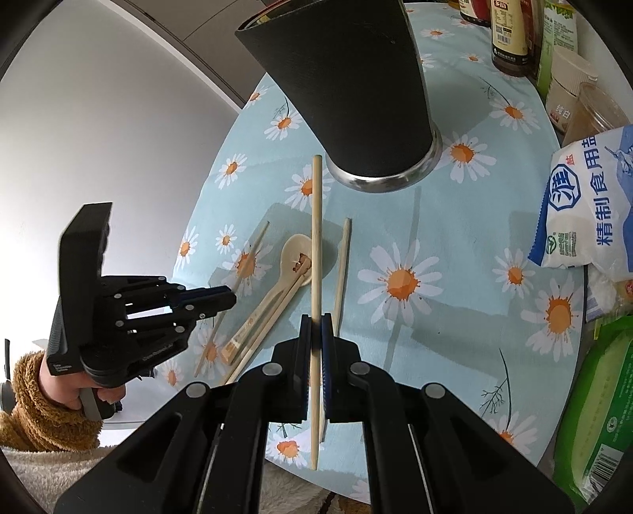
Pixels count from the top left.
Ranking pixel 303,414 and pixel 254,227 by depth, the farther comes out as pixel 254,227.
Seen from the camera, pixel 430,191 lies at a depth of 7 inches.
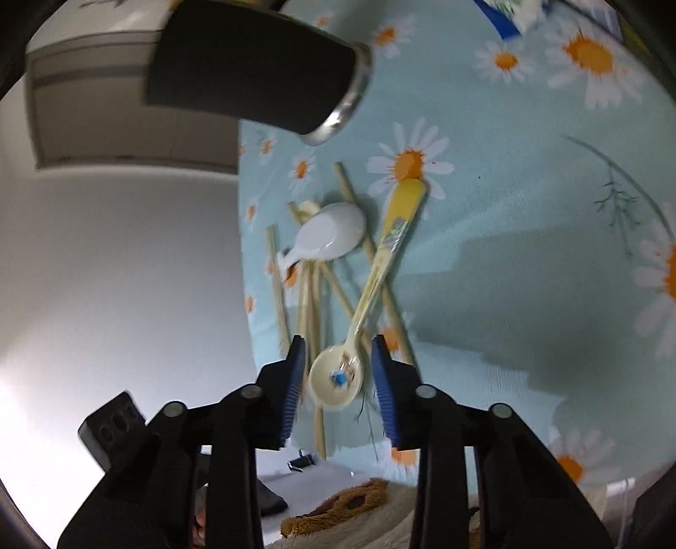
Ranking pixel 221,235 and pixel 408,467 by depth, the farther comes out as pixel 221,235.
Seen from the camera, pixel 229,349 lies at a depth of 51 inches.
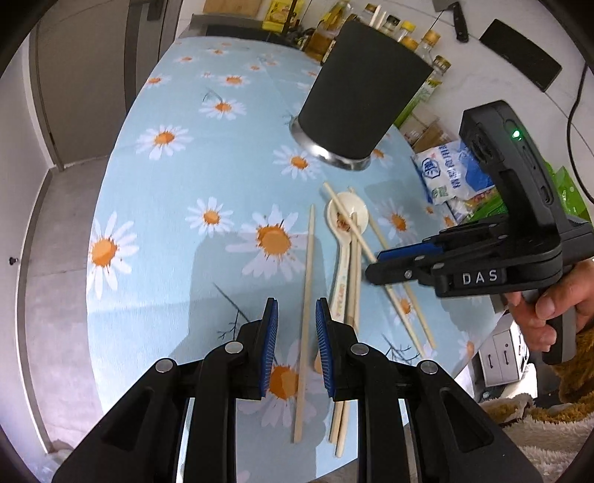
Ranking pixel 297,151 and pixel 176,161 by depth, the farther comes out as pixel 297,151.
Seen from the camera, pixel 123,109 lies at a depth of 33 inches.
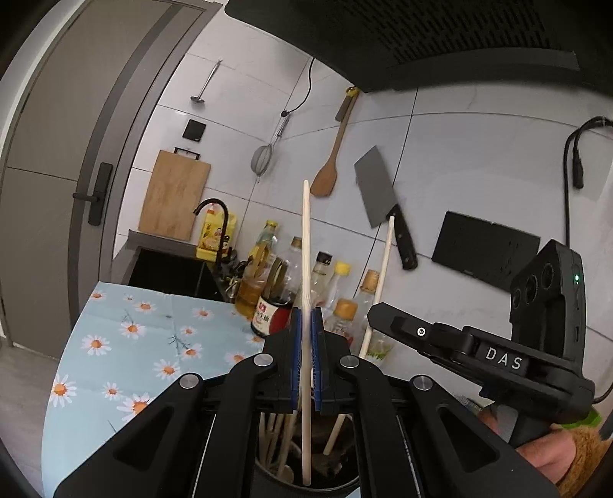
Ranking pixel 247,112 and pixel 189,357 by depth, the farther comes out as pixel 247,112.
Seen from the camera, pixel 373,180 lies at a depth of 19 inches.
